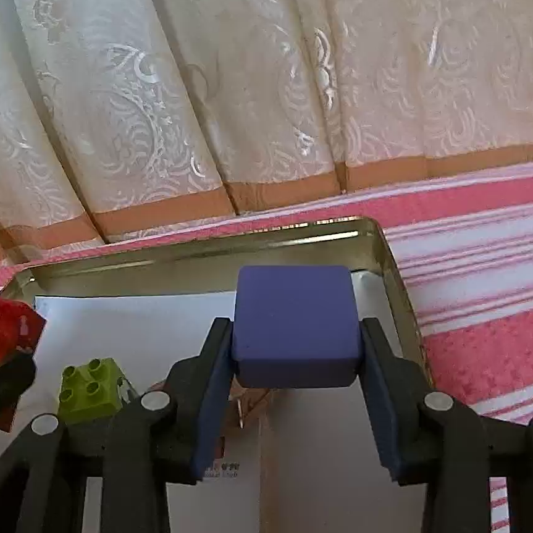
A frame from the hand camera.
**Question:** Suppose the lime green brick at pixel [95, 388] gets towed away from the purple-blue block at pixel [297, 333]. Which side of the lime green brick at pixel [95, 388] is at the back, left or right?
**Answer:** right

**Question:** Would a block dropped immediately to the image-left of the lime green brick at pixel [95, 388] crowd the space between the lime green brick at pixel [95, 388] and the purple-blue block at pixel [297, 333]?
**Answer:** no

